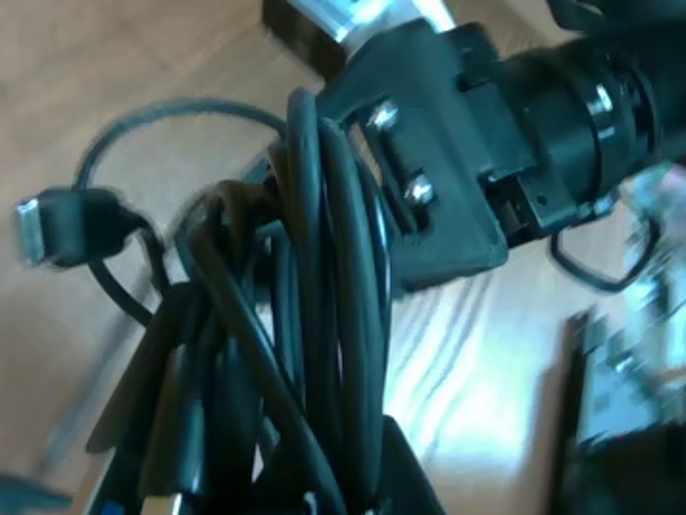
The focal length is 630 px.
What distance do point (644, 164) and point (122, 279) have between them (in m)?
0.24

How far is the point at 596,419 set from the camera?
0.43 meters

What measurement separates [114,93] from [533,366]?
0.34 meters

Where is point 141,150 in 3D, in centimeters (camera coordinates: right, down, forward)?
(-11.4, -6.1, 35.1)

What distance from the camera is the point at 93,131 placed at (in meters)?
0.34

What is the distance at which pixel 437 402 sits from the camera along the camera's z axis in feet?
1.28

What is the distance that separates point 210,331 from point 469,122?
0.322ft

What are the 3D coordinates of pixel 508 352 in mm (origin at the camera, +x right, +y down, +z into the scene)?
(118, 68, 449)

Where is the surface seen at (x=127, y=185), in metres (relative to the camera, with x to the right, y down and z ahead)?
(-0.116, -0.039, 0.337)

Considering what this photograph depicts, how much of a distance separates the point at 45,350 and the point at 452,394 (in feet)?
0.79

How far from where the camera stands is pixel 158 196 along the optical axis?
344 millimetres

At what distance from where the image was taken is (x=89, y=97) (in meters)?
0.35

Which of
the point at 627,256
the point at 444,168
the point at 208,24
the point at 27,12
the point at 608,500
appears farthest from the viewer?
the point at 627,256

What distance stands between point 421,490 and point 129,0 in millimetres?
408

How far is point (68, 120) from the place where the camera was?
334mm

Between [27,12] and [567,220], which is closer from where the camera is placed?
[567,220]

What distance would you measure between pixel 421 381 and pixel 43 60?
0.949 ft

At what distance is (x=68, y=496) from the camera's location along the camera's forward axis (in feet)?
0.84

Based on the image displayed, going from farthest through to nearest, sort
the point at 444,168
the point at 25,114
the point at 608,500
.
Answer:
the point at 608,500, the point at 25,114, the point at 444,168

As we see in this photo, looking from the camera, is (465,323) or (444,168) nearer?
(444,168)

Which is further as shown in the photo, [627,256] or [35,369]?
[627,256]

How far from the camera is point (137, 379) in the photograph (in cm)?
9.4

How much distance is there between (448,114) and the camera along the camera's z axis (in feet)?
0.52
